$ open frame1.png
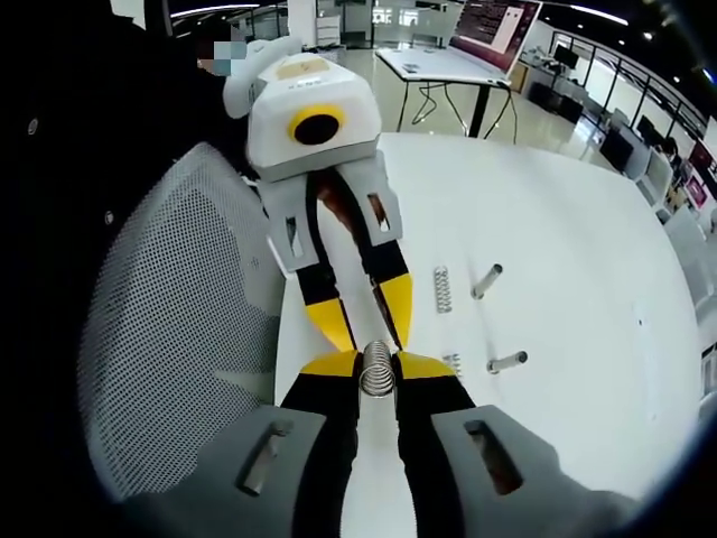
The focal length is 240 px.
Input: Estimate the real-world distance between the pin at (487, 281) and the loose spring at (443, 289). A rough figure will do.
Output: ~0.06 m
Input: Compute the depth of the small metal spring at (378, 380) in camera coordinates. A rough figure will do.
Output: ~0.10 m
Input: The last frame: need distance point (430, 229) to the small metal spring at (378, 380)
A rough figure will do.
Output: ~0.27 m
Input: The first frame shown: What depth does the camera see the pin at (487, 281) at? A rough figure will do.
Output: ~0.23 m
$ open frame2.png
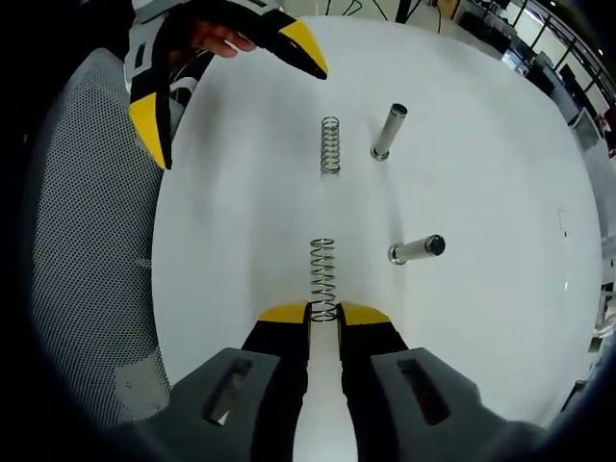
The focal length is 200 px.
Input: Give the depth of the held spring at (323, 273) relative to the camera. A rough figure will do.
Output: ~0.15 m
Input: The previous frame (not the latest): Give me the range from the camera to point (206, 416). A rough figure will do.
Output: ~0.15 m
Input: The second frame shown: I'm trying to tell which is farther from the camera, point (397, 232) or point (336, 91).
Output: point (336, 91)
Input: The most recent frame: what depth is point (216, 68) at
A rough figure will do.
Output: ~0.23 m
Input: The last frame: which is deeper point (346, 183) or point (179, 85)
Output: point (179, 85)
